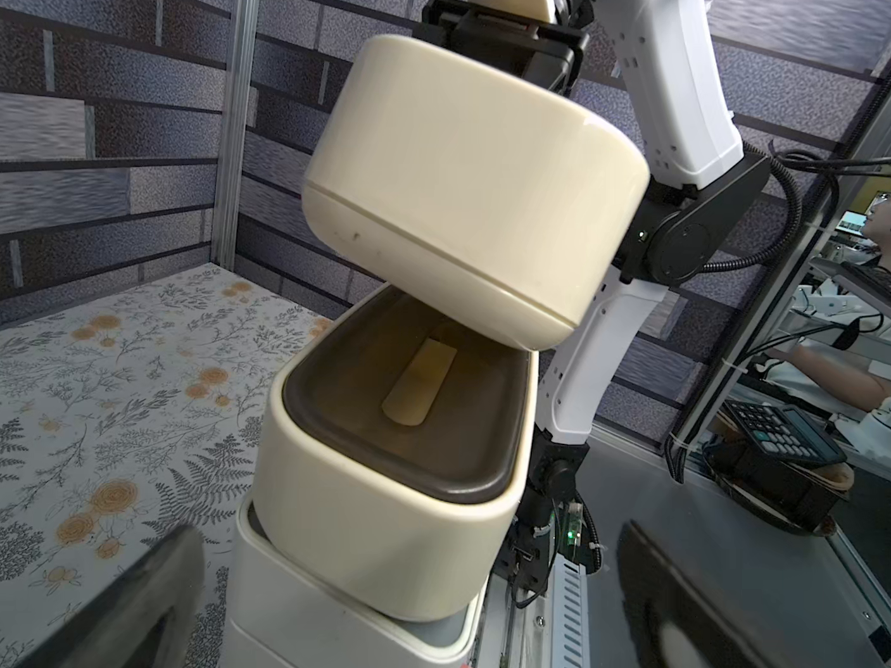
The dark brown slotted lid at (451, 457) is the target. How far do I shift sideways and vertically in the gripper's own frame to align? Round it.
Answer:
Right by 2 cm; down by 4 cm
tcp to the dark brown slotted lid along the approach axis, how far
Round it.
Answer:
6 cm
